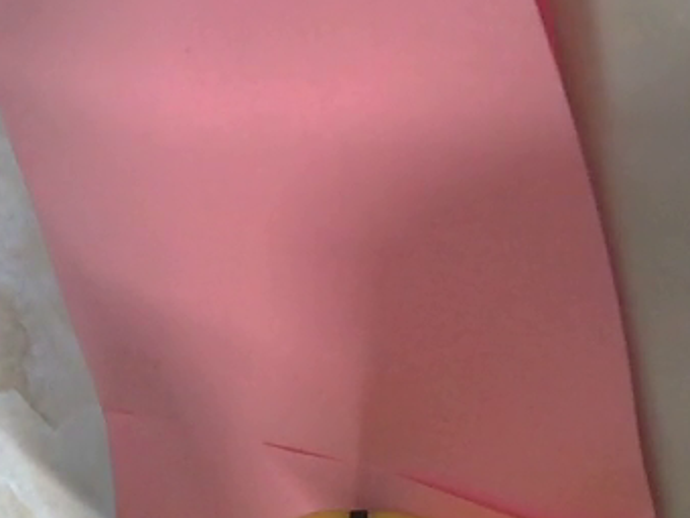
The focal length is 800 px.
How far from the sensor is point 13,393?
171 millimetres

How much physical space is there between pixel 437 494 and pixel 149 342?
0.052 metres

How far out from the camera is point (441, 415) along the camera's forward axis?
0.080 meters

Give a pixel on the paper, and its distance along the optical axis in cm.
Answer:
(301, 163), 8.4 cm

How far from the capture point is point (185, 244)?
10.3cm

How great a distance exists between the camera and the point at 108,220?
0.115 metres

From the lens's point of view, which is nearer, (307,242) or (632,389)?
(632,389)

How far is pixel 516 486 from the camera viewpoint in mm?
76

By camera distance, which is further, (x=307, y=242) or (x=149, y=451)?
(x=149, y=451)

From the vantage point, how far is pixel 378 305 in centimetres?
8.2

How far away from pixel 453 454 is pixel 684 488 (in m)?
0.023

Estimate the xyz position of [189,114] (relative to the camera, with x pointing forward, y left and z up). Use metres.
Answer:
(0.094, 0.018, 0.017)

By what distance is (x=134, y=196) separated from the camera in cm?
10.8

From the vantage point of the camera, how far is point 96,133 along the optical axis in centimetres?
11.0

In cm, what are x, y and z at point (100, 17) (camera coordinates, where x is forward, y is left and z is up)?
(10.1, 3.1, 3.1)

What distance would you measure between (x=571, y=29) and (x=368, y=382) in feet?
0.141

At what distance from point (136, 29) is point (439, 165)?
1.82 inches
